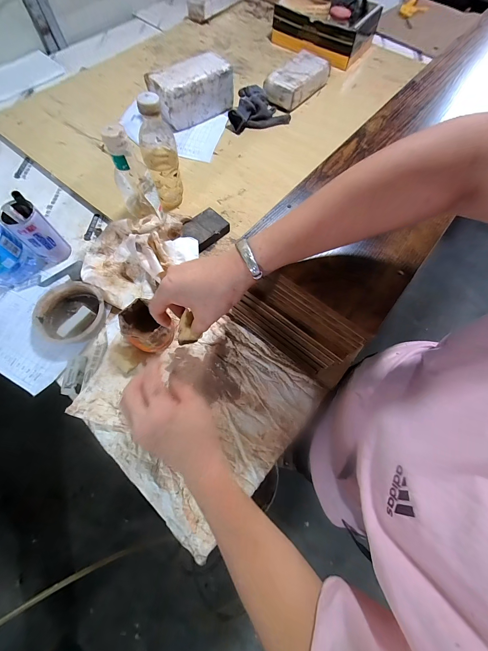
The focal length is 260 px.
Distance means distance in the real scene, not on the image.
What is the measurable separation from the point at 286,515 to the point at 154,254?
119.9cm

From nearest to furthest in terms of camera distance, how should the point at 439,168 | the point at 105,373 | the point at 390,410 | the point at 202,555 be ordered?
the point at 439,168
the point at 390,410
the point at 202,555
the point at 105,373

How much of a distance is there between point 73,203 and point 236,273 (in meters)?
0.633

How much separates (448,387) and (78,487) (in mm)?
1485

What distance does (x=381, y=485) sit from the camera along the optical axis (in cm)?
24.9

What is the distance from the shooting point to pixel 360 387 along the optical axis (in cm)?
40.3

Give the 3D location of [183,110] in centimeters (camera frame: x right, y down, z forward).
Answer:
(-16.7, -59.5, 72.9)

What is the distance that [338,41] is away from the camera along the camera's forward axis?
900mm

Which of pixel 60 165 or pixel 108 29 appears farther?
pixel 108 29

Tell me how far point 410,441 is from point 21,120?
3.916 feet

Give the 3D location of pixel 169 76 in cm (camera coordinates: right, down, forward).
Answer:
(-19.4, -65.1, 68.8)

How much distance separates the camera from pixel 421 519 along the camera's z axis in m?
0.200

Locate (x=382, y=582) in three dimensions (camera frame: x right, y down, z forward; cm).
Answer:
(11.2, 20.7, 21.2)

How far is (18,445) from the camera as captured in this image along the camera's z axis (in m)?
1.224

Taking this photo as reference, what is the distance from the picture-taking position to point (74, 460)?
1236mm

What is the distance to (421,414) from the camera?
9.79 inches

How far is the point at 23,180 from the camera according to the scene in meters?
0.701

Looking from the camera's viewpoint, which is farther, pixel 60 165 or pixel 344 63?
pixel 344 63

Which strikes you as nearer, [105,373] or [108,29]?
[105,373]

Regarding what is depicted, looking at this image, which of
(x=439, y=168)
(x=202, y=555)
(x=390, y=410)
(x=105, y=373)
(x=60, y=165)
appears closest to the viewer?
(x=439, y=168)

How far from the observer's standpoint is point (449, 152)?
0.690ft

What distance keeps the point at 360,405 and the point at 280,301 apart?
0.189 metres

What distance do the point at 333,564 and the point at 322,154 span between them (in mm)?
1538
